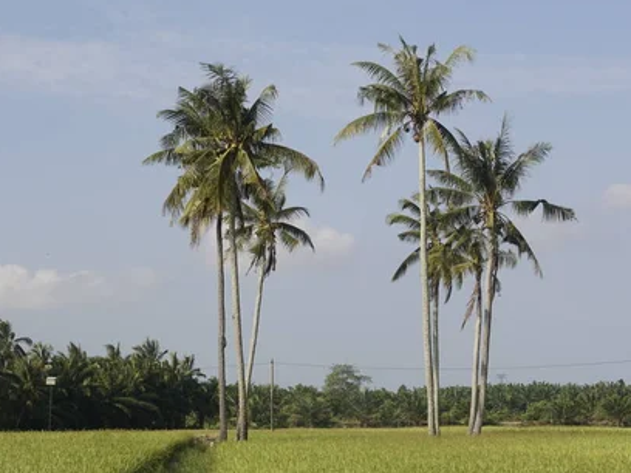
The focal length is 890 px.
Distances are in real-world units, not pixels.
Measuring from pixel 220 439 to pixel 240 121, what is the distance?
13.0 metres

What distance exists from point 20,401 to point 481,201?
133ft

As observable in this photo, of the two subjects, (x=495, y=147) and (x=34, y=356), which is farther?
(x=34, y=356)

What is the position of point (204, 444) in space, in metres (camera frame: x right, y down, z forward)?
(-4.76, 8.95, 38.25)

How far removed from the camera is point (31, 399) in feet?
209

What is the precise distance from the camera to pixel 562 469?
15.2 m

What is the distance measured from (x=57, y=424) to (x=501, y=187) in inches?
1594

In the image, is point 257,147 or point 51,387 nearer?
point 257,147

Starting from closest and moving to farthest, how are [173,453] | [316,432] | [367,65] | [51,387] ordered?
1. [173,453]
2. [367,65]
3. [316,432]
4. [51,387]

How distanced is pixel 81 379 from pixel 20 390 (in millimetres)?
5024

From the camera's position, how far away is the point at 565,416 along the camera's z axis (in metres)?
80.4

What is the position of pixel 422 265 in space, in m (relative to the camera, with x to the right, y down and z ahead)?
(4.19, 1.12, 35.05)

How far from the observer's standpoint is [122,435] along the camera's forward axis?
3628 centimetres

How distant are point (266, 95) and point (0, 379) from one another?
122 ft

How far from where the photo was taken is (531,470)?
1470cm

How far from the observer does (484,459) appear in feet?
59.1

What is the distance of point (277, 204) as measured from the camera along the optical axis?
140 ft

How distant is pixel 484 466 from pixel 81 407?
2183 inches

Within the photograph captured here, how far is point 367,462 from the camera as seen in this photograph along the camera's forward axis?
17157 millimetres

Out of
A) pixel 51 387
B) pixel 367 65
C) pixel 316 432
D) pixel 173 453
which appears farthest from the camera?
pixel 51 387

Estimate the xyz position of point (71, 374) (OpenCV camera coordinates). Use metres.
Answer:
(-18.27, 10.37, 66.39)

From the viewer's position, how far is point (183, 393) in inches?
2912

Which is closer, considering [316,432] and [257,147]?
[257,147]
